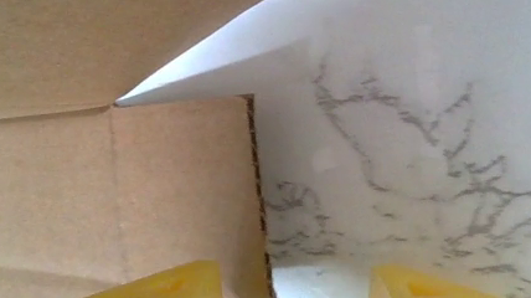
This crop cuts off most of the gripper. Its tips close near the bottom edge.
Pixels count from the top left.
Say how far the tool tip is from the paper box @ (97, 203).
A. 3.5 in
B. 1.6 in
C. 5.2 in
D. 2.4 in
D
